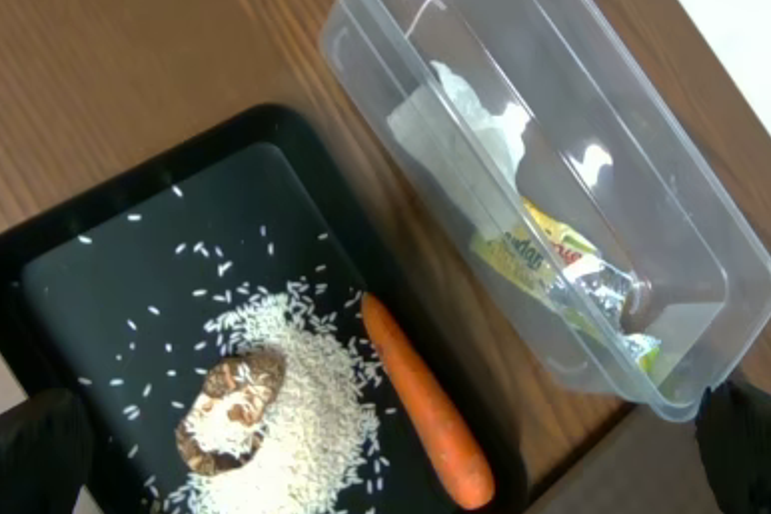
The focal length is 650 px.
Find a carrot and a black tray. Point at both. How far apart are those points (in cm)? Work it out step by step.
Carrot: at (456, 455), depth ≈ 36.8 cm
Black tray: at (56, 287), depth ≈ 33.9 cm
Gap across the image ≈ 23.5 cm
Depth gap = 36.8 - 33.9 = 2.9 cm
Straight-line distance = √(gap across the image² + depth gap²) = √(23.5² + 2.9²) = 23.7 cm
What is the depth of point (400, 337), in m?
0.384
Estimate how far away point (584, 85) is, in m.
0.430
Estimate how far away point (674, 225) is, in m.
0.435
